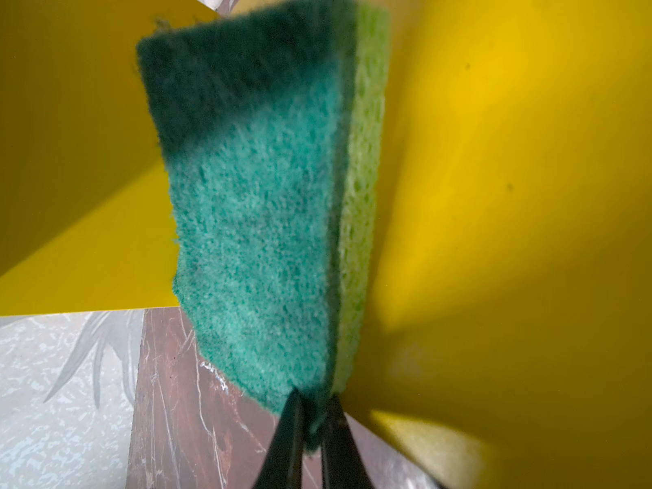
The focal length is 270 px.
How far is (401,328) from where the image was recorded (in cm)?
8.2

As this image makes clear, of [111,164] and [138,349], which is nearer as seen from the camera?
[111,164]

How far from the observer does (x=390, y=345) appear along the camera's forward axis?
8.4cm

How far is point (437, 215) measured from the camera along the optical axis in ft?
0.246

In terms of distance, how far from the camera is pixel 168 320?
0.305 m

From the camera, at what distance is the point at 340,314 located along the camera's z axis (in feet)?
0.269

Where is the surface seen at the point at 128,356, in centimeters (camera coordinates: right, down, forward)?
(-34.8, 18.4, 46.1)

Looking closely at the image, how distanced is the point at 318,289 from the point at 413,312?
28 mm

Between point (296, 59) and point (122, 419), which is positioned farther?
point (122, 419)

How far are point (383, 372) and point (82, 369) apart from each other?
553mm

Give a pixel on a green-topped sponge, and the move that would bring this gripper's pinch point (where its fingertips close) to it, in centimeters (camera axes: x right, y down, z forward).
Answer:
(262, 220), offset (-1.3, -5.8, -0.9)

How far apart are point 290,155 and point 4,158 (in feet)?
0.546

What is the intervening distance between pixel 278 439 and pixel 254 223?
57 millimetres

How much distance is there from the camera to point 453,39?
73 mm

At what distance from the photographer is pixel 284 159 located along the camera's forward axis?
0.071m

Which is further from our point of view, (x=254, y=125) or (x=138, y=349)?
(x=138, y=349)

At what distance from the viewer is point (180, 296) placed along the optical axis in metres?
0.157

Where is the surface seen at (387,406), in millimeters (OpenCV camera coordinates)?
(19, 46, 85)
